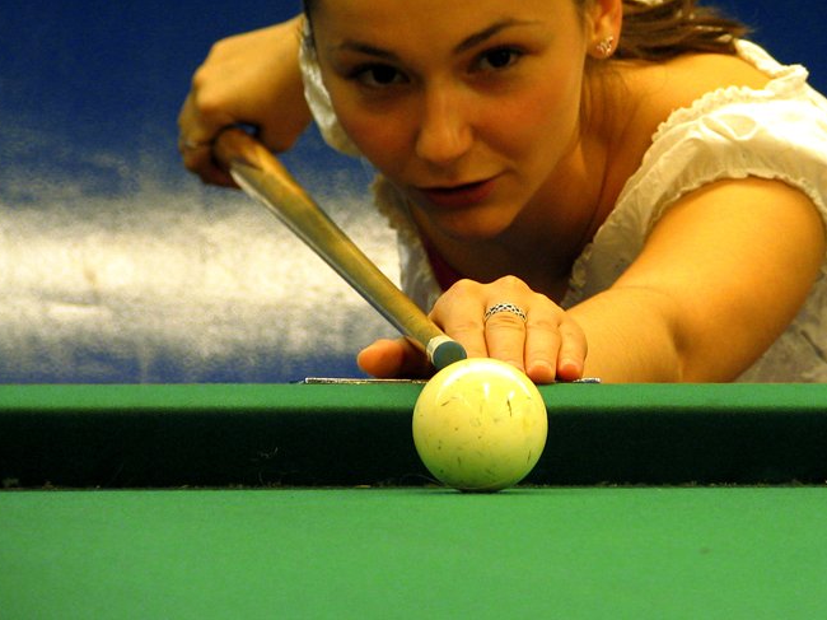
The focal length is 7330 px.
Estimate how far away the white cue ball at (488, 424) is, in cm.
345.2
